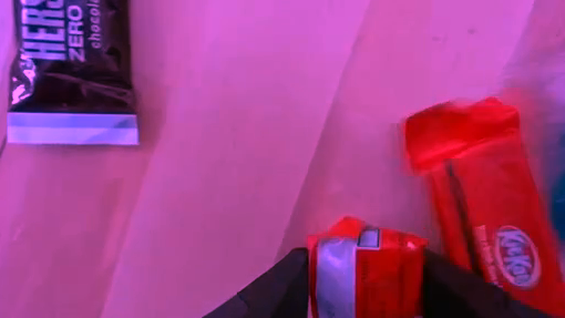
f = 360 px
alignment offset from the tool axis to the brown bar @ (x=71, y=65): Left by 3.0 in, up by 2.2 in.
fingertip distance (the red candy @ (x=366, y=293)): 0.8 in.
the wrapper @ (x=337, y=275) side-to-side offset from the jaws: Left by 0.3 in.
